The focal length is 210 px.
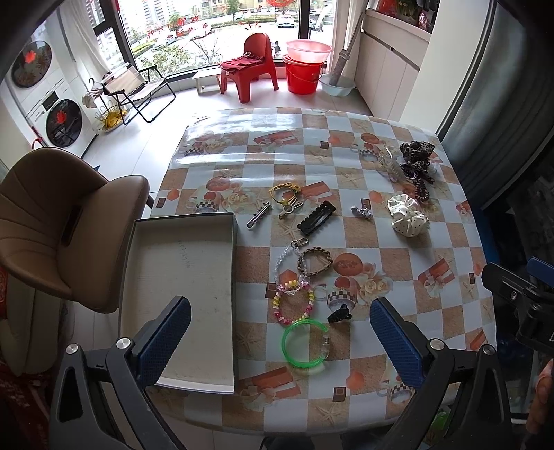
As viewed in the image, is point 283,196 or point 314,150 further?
point 314,150

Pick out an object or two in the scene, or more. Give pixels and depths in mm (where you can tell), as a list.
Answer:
- red chair (255, 69): 1278 mm
- gold keyring (286, 194)
- empty grey box (180, 277): 338 mm
- beaded bracelet (294, 308)
- green bangle (305, 346)
- brown braided bracelet (315, 261)

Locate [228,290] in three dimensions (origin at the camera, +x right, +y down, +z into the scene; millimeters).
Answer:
(-82, 87, 332)

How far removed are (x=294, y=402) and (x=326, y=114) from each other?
25.85 inches

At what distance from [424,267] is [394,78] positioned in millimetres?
1206

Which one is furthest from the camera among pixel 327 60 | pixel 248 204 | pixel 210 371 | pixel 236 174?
pixel 327 60

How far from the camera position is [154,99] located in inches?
65.14

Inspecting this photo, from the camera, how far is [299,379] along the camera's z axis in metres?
0.274

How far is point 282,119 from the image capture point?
1.656 feet

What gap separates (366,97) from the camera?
52.89 inches

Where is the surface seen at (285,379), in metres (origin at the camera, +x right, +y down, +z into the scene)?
(0.010, 0.219, 0.275)

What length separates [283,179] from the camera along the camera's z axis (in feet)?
1.408

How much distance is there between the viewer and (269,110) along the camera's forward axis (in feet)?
1.716

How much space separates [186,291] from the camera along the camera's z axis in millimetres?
329

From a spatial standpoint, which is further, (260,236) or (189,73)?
(189,73)

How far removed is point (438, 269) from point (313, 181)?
320 millimetres

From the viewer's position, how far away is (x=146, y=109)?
1578 mm

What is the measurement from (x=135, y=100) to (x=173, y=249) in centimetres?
179.6
